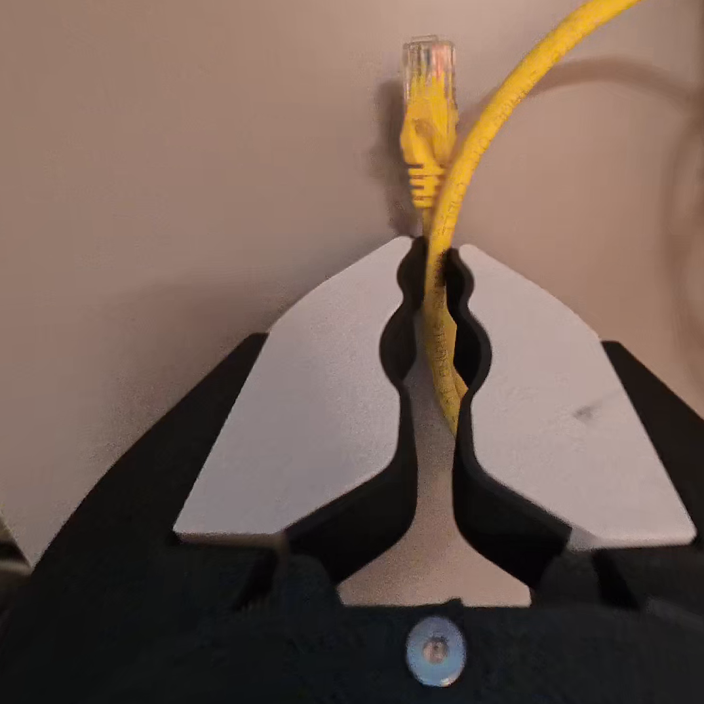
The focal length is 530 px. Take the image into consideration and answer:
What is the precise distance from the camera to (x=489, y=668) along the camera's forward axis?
52 mm

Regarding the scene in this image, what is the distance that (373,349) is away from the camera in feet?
0.307

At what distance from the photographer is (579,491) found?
0.068 m

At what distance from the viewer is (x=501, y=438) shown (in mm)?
76

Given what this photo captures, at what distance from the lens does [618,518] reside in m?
0.065

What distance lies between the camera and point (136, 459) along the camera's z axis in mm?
82

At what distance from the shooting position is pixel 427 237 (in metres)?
0.132

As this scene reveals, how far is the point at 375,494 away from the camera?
0.239ft

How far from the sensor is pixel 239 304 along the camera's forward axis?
6.44 inches
